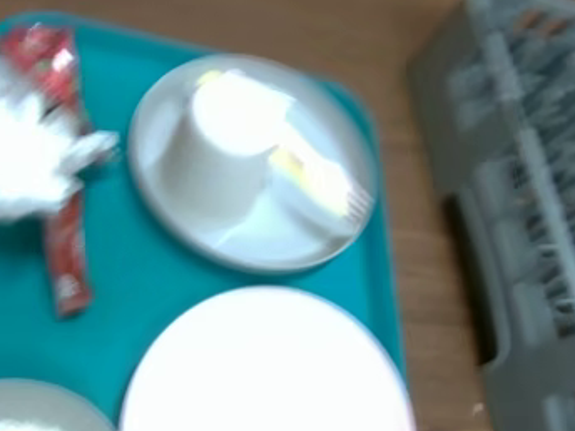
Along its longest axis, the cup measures ten centimetres.
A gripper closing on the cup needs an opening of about six centimetres.
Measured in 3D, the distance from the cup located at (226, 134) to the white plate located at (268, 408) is seventeen centimetres.
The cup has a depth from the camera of thirty-two centimetres.
